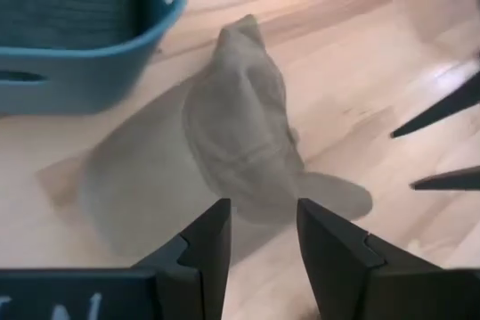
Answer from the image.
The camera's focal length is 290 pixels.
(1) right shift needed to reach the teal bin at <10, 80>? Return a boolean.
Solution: False
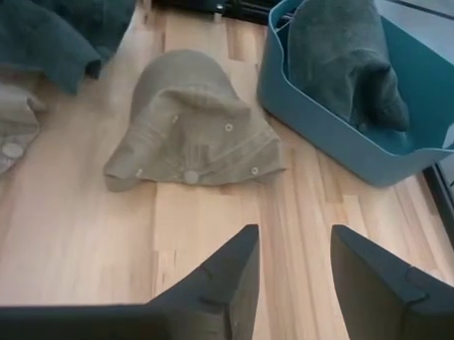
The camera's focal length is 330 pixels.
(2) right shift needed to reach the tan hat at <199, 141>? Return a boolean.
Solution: False
